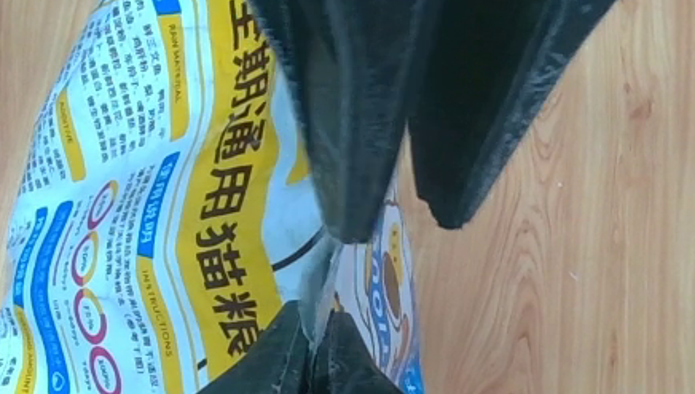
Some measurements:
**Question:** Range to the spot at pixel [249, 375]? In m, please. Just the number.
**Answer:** 0.101

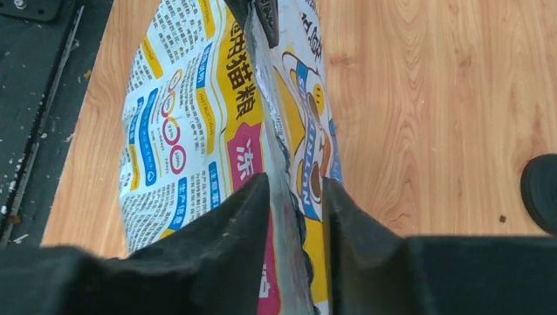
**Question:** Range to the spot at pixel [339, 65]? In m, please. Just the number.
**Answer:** 0.469

